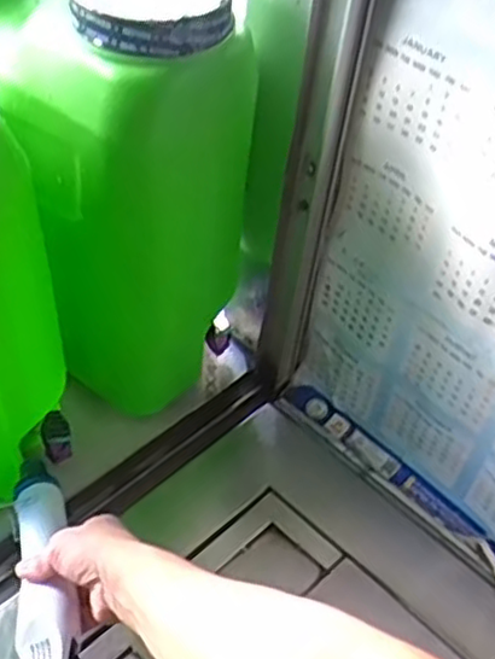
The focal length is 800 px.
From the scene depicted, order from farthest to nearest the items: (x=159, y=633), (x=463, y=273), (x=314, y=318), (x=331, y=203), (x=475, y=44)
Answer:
(x=314, y=318) → (x=331, y=203) → (x=463, y=273) → (x=475, y=44) → (x=159, y=633)

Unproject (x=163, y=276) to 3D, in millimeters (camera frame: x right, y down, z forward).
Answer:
(-76, -47, 726)

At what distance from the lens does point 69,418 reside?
845mm

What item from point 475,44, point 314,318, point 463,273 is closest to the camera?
point 475,44

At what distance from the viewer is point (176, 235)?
70.0 cm

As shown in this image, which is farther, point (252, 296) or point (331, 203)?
point (252, 296)

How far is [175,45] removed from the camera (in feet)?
1.923

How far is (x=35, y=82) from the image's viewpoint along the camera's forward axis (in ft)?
2.013

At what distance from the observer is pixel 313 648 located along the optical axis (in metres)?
0.391

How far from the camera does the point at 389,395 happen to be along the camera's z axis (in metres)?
0.812

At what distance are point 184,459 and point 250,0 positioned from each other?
44.8cm

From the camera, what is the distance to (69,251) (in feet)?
2.295

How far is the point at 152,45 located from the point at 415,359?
0.361 meters

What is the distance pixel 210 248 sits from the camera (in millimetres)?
742

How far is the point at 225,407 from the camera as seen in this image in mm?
907

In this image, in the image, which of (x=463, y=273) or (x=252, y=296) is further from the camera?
(x=252, y=296)

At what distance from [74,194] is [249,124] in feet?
0.528

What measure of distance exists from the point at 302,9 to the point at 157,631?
0.471 m

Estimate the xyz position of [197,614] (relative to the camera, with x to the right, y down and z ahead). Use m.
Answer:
(-0.029, 0.167, 0.456)

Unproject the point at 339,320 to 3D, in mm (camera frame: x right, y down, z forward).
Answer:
(94, -9, 817)

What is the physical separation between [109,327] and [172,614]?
34.9 centimetres

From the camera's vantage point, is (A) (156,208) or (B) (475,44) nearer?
(B) (475,44)

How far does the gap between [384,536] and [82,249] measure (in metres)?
0.413
